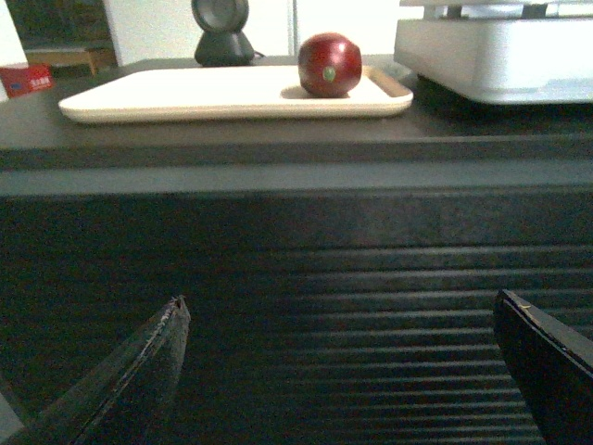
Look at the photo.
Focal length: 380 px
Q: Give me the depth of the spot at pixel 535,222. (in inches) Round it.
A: 11
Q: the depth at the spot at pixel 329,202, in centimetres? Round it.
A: 28
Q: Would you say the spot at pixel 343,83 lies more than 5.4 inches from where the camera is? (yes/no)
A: yes
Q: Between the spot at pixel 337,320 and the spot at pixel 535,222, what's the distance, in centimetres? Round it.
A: 18
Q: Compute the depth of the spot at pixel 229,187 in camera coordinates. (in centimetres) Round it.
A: 28
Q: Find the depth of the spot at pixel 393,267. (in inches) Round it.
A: 12
